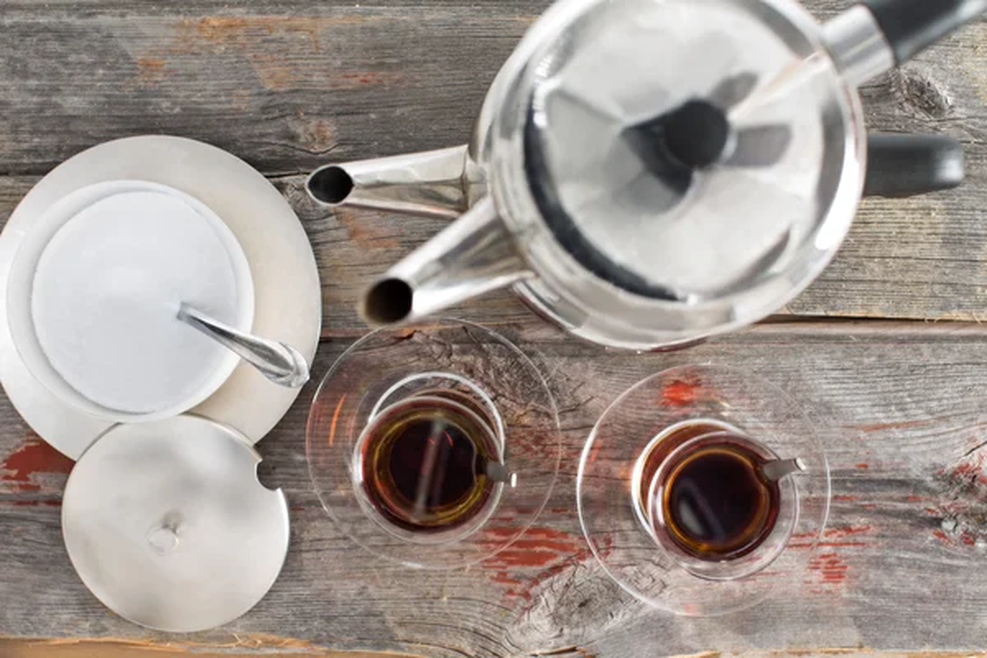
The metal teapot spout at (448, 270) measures 2.3 centimeters across.
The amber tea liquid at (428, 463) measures 6.1 centimeters across.
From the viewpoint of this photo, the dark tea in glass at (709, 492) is 59.3 centimeters away.
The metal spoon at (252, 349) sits 54.9 centimeters from the camera.
